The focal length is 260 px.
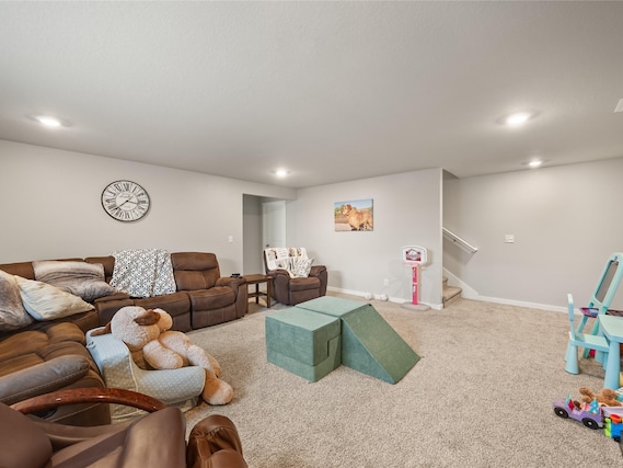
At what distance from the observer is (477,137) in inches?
113

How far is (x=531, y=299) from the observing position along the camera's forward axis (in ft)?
14.4

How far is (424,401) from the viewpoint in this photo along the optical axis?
1.92 metres

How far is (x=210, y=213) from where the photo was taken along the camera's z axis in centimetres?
471

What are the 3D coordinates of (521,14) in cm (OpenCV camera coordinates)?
(101, -105, 127)

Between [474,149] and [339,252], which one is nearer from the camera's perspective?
[474,149]

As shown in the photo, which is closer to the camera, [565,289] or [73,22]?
[73,22]

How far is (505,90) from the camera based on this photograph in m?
1.92

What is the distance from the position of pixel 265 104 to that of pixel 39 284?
2515mm

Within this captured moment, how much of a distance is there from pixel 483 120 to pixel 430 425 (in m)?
2.52

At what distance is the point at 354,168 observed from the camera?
429 cm

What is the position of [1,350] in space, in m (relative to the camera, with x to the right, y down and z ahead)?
(-2.06, 0.77, 1.74)

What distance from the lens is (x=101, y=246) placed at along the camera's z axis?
3578 millimetres

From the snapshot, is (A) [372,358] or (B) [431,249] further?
(B) [431,249]

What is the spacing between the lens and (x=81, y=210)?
341cm

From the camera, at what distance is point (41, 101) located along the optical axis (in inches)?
80.9

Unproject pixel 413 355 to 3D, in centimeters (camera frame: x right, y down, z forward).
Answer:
(98, 117, 254)

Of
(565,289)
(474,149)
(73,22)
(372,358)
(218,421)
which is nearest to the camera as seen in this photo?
(218,421)

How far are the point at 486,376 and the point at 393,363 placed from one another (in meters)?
0.79

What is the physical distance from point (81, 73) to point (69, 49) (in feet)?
0.82

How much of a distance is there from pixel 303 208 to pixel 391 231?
7.09 ft

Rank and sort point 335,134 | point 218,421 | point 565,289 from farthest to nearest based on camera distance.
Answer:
point 565,289, point 335,134, point 218,421

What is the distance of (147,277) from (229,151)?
6.44ft
